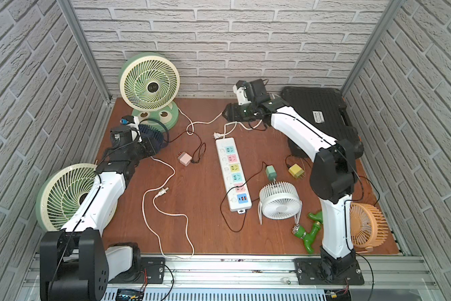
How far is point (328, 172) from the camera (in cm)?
53.8
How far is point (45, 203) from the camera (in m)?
0.691
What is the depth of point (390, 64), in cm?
92.3
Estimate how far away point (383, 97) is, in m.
0.955
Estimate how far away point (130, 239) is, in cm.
84.6
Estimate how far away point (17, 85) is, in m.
0.689
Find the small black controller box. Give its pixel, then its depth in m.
(122, 294), 0.735 m
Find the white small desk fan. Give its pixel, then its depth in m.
(278, 200), 0.772 m
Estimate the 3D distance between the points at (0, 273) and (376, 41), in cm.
146.9
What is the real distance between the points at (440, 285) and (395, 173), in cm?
34.2
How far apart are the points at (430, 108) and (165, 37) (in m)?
0.952
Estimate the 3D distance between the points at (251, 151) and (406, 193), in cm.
55.5
